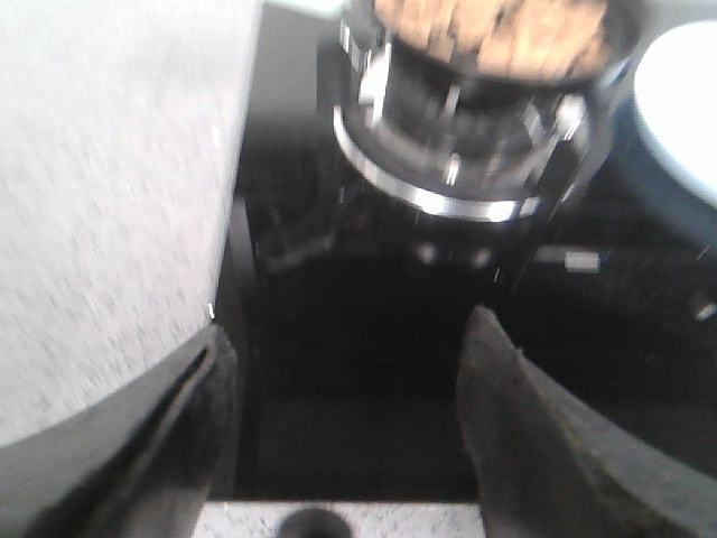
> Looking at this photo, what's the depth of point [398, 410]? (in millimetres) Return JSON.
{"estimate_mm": 255}
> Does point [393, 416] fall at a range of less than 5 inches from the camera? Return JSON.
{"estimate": false}
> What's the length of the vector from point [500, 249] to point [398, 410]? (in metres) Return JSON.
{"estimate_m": 0.115}
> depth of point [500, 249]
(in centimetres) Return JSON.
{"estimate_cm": 31.5}
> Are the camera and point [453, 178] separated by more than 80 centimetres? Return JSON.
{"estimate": false}
